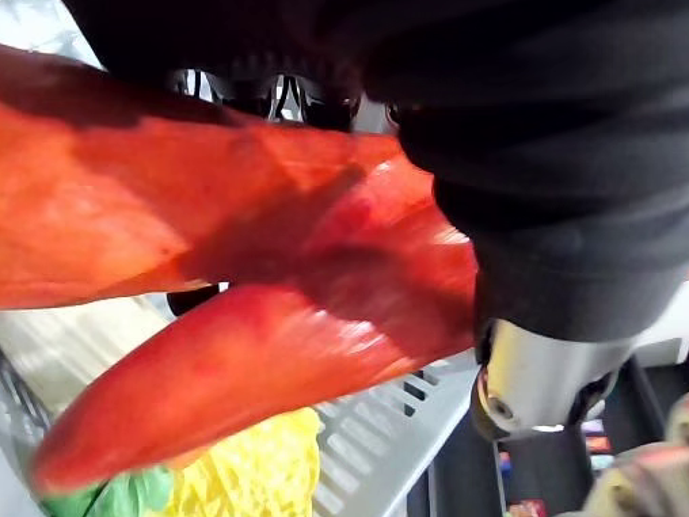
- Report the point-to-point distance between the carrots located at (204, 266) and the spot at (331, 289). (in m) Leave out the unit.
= 0.029
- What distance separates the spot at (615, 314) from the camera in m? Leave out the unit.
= 0.072
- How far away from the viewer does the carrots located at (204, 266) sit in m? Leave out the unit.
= 0.091
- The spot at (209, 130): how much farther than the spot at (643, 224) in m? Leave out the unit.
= 0.026
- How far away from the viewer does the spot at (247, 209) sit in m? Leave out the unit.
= 0.091
